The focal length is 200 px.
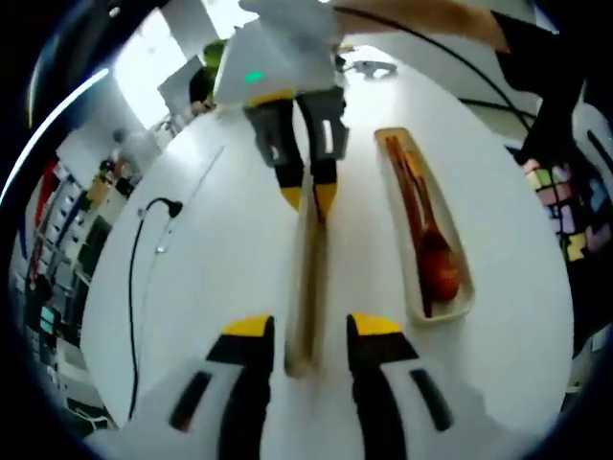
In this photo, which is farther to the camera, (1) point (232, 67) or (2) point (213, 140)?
(2) point (213, 140)

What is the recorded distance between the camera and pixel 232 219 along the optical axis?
25.7cm

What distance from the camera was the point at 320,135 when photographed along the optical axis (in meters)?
0.148

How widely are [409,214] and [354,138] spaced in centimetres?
16.7

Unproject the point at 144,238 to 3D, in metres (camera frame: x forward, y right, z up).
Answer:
(0.331, -0.377, -0.025)

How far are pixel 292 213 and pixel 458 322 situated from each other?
0.661 ft

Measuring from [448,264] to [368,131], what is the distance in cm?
23.9

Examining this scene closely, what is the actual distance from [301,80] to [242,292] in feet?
0.616

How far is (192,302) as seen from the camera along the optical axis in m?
0.198

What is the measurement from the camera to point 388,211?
191 mm

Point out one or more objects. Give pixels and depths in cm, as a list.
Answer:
- reddish wooden spoon [436,264]: 13.5 cm
- cream cutlery case [421,240]: 15.4 cm

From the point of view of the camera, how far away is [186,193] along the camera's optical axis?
36.1 cm

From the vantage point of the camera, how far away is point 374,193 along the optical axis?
0.690ft

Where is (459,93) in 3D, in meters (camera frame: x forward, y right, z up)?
(1.519, 1.792, 1.629)

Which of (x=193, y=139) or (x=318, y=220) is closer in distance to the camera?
(x=318, y=220)

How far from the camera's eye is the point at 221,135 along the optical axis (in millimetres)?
498

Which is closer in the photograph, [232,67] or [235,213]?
[232,67]

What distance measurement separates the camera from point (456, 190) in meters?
0.179
